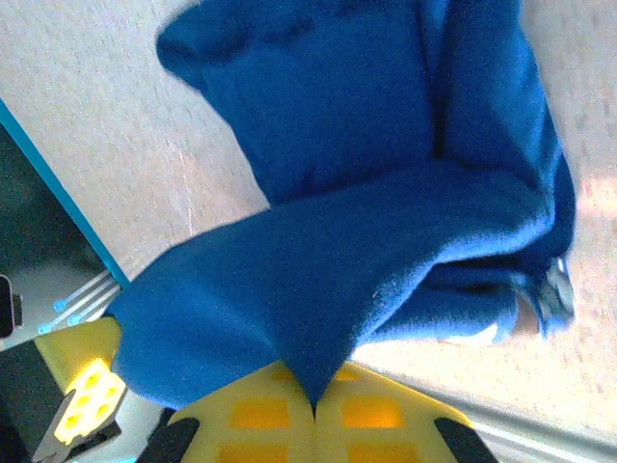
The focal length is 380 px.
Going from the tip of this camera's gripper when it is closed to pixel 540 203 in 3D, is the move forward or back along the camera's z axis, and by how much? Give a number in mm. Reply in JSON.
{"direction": "forward", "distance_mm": 80}

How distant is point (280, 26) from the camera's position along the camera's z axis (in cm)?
21.0

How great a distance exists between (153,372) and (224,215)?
202mm

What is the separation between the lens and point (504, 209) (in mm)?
166

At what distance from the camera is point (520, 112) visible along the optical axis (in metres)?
0.164

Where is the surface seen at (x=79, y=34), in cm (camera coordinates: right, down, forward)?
(-19.8, -17.3, 32.1)

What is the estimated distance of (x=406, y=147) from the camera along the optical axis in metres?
0.208

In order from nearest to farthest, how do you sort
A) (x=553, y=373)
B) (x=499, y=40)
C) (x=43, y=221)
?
(x=499, y=40), (x=553, y=373), (x=43, y=221)

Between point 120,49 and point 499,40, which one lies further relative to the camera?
point 120,49

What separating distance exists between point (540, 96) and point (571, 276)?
0.106 metres

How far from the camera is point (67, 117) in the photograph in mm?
419

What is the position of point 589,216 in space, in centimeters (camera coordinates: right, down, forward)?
(13.9, -0.9, 18.6)

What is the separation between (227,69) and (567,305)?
250 millimetres

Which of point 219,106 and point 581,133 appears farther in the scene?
point 219,106

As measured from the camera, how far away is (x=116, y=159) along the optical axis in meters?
0.415

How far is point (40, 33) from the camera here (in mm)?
352

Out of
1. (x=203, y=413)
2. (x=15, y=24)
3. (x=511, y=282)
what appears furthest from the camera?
(x=15, y=24)

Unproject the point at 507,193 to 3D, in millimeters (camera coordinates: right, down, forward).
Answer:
(90, -19, 172)

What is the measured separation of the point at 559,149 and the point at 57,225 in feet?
2.314

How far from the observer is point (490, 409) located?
314 millimetres

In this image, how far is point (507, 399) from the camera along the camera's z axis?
0.971 feet

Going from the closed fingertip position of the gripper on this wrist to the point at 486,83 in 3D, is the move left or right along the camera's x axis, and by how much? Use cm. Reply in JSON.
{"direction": "right", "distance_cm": 7.6}

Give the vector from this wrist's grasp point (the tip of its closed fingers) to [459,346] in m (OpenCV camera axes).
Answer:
(0.114, 0.052, 0.198)

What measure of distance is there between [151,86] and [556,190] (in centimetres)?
29.9

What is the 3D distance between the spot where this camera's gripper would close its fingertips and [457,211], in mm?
101

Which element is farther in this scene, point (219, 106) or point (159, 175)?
point (159, 175)

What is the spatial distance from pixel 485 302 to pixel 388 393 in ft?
0.457
